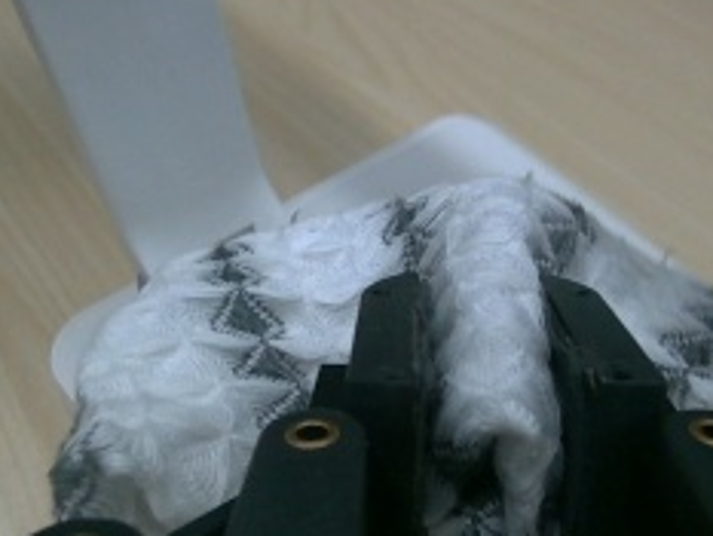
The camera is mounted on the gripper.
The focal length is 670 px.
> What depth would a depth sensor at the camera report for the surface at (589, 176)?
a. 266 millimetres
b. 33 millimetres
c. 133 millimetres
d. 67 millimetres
a
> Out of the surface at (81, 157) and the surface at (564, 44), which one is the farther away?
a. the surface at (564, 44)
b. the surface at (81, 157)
a
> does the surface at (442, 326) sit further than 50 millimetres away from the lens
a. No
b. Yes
b
